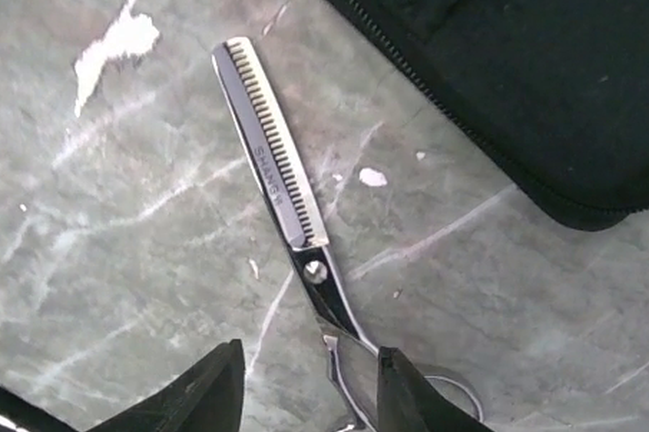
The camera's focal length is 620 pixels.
left/right distance from the fingertips to the black case located at (566, 40)
Tell me briefly.
=> 67 millimeters to the right.
if the hand moves 90 millimeters straight ahead, does it still fall short of the black case located at (566, 40)
True or false?
=> False
